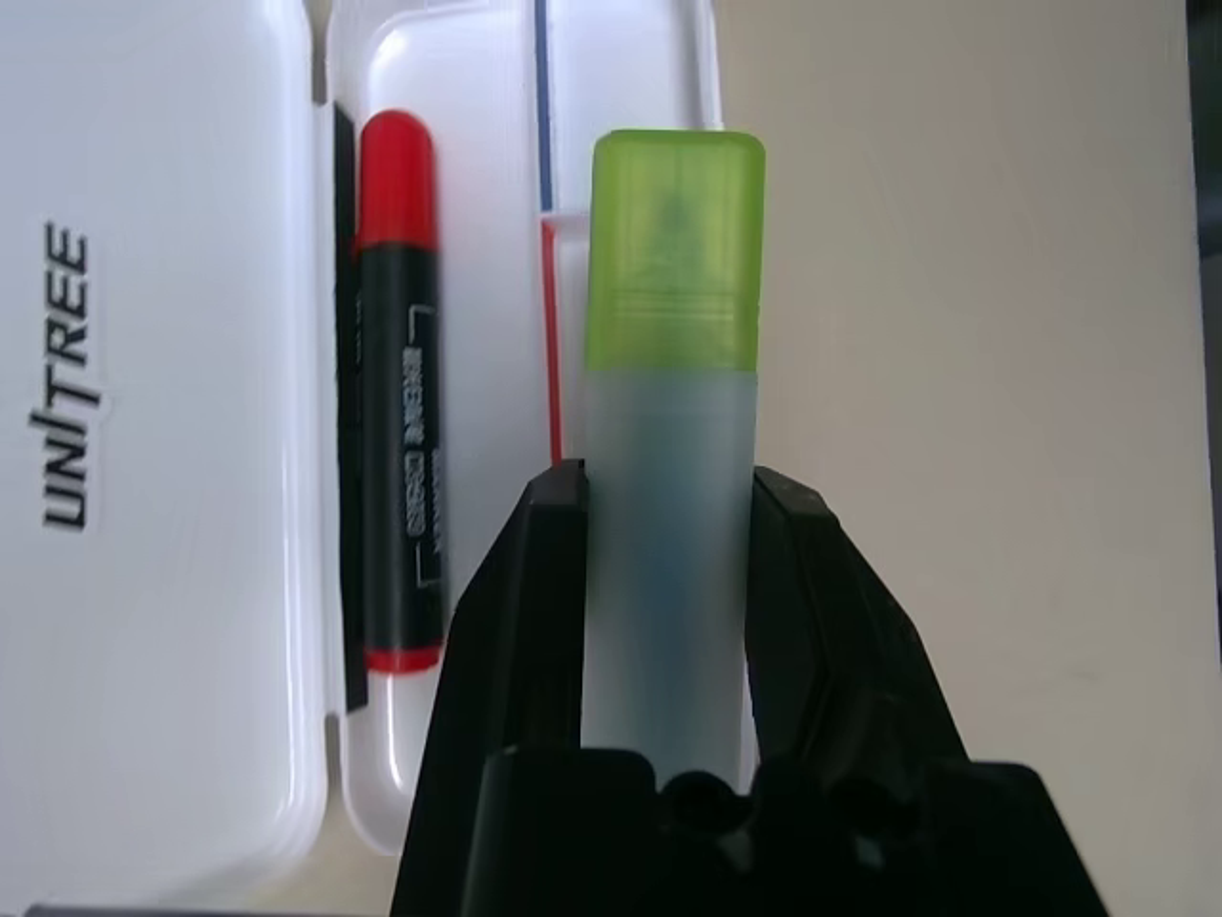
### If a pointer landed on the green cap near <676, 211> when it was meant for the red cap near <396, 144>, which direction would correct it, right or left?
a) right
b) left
b

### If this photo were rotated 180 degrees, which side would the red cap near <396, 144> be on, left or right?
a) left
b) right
b

